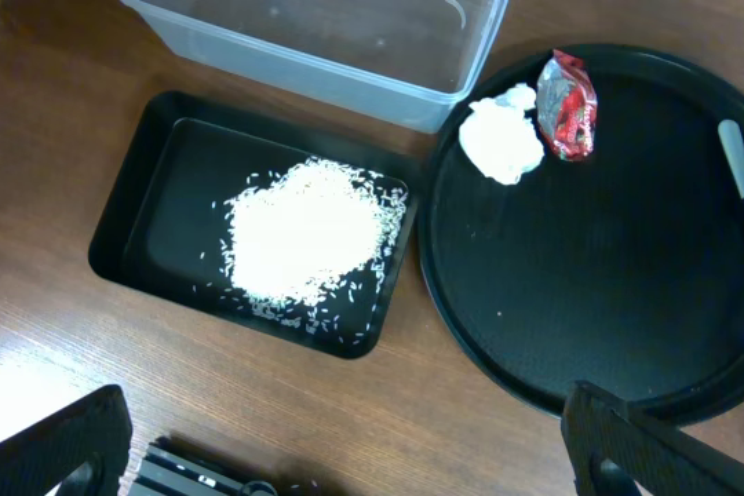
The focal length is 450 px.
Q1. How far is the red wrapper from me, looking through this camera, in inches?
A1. Approximately 16.0 inches.

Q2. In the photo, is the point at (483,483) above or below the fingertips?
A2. In the photo, the point at (483,483) is below the fingertips.

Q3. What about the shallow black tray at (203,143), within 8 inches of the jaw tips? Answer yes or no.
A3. no

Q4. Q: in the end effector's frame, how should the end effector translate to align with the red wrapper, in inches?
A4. Move 7.8 inches to the right and 0.7 inches up.

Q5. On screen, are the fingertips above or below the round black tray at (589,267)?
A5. The fingertips appear below the round black tray at (589,267) in the 2D image.

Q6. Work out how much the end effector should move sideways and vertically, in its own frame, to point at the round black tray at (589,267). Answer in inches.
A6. To line the gripper up with the round black tray at (589,267) in its own frame, it should move 8.9 inches to the right and 5.1 inches down.

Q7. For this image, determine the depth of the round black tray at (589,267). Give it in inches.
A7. I'd estimate 16.5 inches.

